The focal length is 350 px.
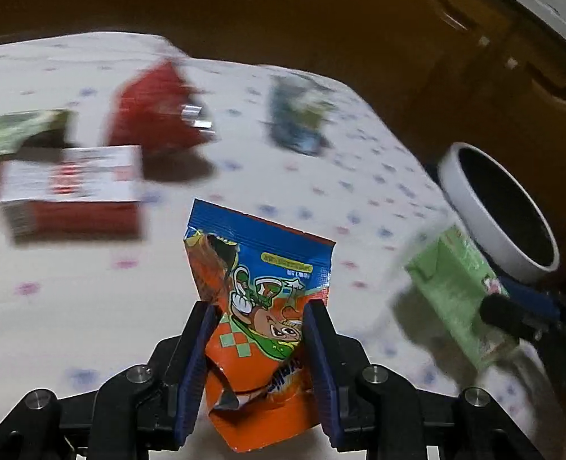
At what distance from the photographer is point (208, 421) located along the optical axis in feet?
0.489

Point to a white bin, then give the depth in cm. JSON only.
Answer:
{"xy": [497, 206], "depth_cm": 45.3}

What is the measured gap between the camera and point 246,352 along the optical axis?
11.2cm

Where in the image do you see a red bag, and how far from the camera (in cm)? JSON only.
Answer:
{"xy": [154, 114], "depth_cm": 19.8}

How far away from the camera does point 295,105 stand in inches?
10.74

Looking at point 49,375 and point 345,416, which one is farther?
point 49,375

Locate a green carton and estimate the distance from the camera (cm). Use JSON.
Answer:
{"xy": [456, 291], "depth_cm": 18.8}

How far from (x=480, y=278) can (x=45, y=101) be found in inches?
14.10

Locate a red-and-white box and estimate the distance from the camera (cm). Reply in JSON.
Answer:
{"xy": [70, 193], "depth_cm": 16.8}

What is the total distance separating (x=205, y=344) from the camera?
10.4 cm

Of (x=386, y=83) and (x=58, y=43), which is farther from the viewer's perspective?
(x=386, y=83)

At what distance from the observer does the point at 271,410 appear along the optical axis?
0.360ft

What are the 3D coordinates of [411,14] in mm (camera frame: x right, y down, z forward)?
(293, -466, 620)

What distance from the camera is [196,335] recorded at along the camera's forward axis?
100 mm

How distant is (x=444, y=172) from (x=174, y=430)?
1.262 ft

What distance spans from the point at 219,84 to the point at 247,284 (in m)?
0.276

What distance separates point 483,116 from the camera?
0.625m

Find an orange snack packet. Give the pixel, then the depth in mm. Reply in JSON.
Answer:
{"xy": [258, 297], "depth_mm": 120}

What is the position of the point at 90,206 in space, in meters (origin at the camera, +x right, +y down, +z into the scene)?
(-0.106, -0.013, 0.171)

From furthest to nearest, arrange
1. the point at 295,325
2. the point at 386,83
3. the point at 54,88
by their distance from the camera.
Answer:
the point at 386,83 > the point at 54,88 > the point at 295,325

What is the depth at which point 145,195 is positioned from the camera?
0.719ft

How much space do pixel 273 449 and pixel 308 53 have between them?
0.909m
